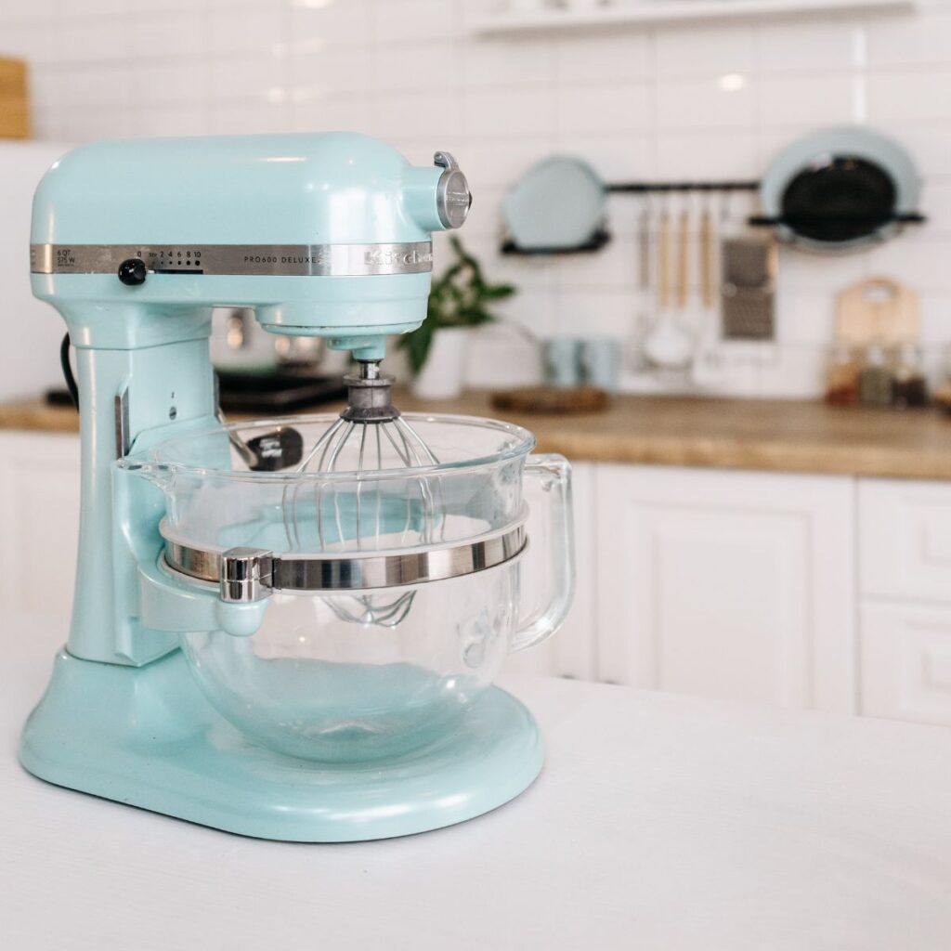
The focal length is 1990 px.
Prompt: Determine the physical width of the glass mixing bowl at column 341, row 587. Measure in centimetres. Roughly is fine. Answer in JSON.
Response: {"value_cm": 25}

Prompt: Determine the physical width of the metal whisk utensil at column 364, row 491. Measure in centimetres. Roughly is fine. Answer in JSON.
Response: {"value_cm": 9}

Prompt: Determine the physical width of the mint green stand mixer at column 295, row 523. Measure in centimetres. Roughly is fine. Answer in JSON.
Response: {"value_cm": 32}

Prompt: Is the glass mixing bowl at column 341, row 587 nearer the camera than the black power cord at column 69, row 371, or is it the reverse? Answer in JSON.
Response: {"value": "glass mixing bowl"}

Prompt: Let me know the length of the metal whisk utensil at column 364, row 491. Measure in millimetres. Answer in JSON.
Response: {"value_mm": 163}

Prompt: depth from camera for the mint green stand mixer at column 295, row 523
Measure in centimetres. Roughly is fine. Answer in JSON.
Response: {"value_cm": 124}

